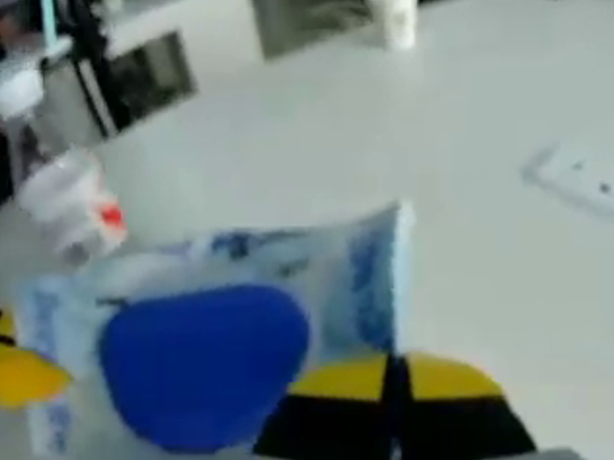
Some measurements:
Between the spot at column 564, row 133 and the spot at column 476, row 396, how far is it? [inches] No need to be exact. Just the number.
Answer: 13
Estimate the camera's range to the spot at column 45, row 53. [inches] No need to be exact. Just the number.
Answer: 17
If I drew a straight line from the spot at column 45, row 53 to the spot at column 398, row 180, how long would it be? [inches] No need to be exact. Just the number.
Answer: 18
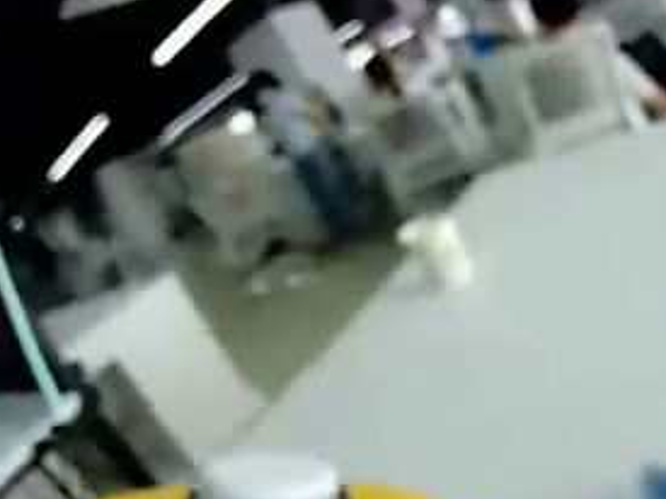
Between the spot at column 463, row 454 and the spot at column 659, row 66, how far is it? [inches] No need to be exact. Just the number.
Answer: 88
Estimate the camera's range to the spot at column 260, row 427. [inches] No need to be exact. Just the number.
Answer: 22
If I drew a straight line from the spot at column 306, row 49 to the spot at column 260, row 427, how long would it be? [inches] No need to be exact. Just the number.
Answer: 152
